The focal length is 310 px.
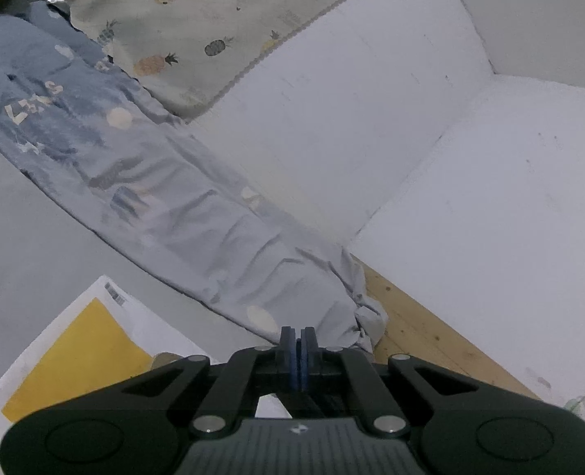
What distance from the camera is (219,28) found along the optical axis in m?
1.069

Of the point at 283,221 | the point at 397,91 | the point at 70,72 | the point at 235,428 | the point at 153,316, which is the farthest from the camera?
the point at 397,91

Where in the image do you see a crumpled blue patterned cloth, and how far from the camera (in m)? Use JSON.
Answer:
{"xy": [137, 179], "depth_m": 0.688}

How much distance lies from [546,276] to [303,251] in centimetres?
100.7

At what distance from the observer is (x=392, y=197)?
1.741 meters

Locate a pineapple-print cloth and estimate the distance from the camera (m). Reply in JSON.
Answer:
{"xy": [208, 35], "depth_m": 1.062}

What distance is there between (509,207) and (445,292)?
54.5cm

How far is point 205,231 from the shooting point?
80.6cm

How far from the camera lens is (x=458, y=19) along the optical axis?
1.522m

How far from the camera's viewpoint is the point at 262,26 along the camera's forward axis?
44.76 inches

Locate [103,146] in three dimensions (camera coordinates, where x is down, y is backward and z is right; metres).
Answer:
(-0.228, -0.615, -0.453)

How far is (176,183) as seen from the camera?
2.605 ft

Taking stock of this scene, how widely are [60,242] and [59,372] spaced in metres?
0.239

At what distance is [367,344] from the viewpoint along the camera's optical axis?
1.014 meters

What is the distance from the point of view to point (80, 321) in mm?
239

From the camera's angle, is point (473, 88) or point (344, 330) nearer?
point (344, 330)

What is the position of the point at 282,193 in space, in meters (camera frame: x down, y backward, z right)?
(-0.214, -1.473, -0.049)

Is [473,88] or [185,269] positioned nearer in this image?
[185,269]

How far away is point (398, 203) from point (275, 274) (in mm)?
1042
